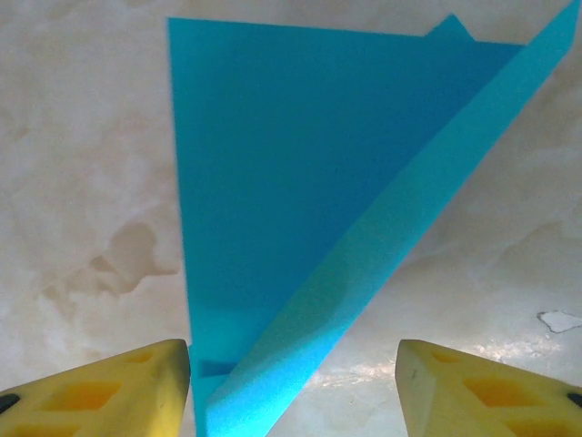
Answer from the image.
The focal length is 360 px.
**how far away is the spot at pixel 50,37 from the camera in this shot
Report lengths in m.**
0.147 metres

**Is the spot at pixel 264,302 nearer to the camera than the spot at pixel 61,281, or the other way round?**
the spot at pixel 264,302

**How far does the spot at pixel 257,168 lie from the point of view of this shot? Report lengths in m.**
0.120 metres

**Find the distance between the plane @ 273,182 and the camera. Report lengths in m.**
0.119 metres

**Compute the depth of the spot at pixel 103,187 in camera coordinates. Report lengths in m.**
0.152 metres

**i need the depth for the spot at pixel 326,279
Report lengths in m.**
0.109 metres

**the depth at the spot at pixel 377,191? Report lengths in m.**
0.110 metres

